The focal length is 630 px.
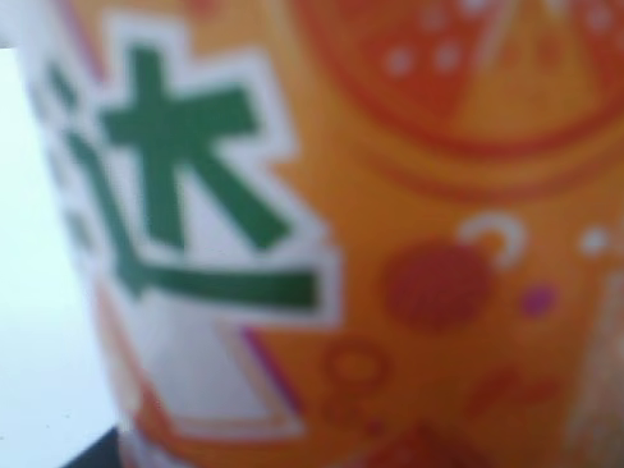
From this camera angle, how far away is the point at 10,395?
0.246 metres

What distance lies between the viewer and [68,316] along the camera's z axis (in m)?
0.281

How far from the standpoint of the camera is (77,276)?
0.302m

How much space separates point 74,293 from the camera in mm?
295

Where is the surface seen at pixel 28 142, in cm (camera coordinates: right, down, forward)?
(-19.3, -6.3, 44.4)

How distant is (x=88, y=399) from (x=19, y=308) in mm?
74

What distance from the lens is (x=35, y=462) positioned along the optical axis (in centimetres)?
21.9

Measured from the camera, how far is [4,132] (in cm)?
46.2

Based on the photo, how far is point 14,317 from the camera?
0.285 m

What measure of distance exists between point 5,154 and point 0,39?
0.282 metres

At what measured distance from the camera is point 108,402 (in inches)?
9.38

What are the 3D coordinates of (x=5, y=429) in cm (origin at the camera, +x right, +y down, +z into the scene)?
(-10.7, 6.8, 23.2)
